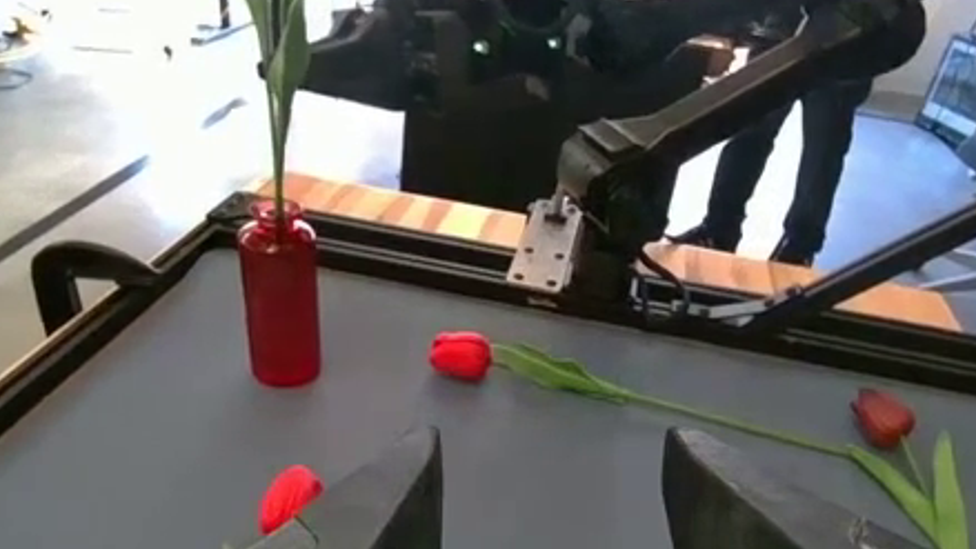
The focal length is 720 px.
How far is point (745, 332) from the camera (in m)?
0.629
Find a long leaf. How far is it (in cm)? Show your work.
Location: (912, 501)
Edge pixels: (857, 447), (934, 524)
Size in the image = √((934 - 857)² + (524 - 447)²) = 109 px
True size ≈ 7.1 cm
Distance = focal length · true size / size in the image = 720 · 7.1 / 109 = 46.9 cm
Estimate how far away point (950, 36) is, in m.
3.609
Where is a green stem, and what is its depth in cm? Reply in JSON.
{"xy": [743, 427], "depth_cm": 54.4}
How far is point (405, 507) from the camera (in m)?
0.078
